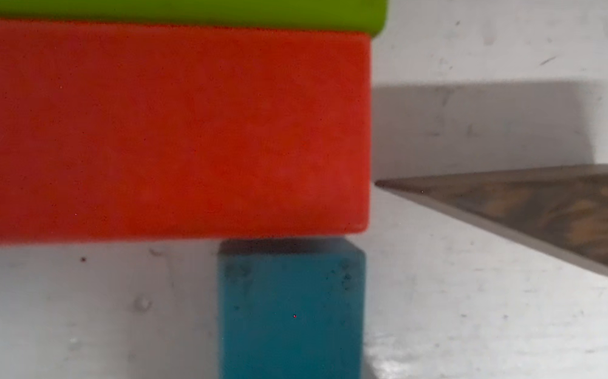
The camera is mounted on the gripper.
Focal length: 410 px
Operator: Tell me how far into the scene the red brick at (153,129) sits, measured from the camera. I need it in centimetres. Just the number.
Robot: 5.9
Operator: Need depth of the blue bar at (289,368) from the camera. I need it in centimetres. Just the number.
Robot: 7.6
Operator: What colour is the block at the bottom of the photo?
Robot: The block at the bottom is teal blue.
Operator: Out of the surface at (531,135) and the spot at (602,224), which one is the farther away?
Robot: surface at (531,135)
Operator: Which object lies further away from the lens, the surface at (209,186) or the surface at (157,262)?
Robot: surface at (157,262)
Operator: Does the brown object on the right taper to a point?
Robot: Yes, it does.
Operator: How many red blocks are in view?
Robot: Just one.
